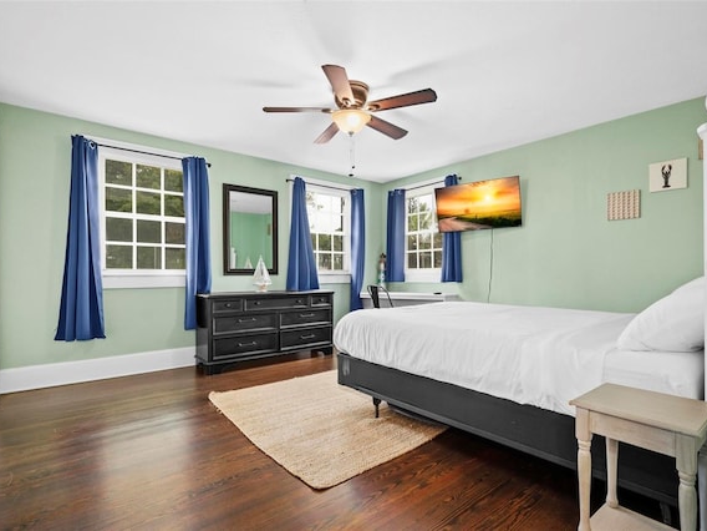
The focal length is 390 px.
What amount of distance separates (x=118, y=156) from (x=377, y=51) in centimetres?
306

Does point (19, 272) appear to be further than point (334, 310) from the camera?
No

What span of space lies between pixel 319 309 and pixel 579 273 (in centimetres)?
303

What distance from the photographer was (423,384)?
243 cm

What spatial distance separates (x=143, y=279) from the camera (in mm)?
4228

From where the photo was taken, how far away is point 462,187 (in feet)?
16.6

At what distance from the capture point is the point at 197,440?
2.50m

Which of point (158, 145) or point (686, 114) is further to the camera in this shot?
point (158, 145)

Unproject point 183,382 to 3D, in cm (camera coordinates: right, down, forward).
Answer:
(-168, 115, 383)

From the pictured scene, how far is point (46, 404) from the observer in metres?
3.17

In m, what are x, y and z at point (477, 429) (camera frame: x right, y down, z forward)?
(0.68, 0.90, 2.14)

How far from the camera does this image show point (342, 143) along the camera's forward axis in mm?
4573

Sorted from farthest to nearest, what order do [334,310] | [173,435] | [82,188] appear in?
[334,310] → [82,188] → [173,435]

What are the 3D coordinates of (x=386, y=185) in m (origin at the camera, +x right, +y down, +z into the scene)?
(0.55, -1.35, 6.51)

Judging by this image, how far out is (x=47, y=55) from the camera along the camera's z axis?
2.72 metres

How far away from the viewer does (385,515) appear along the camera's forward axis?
1.72 m

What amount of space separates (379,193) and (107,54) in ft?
14.4

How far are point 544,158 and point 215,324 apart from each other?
409cm

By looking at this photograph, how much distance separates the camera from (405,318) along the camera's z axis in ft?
9.02

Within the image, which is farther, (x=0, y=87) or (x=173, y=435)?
(x=0, y=87)

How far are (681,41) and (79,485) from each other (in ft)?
14.5

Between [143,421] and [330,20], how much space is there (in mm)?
2987

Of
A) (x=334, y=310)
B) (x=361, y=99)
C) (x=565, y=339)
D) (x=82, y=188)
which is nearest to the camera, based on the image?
(x=565, y=339)
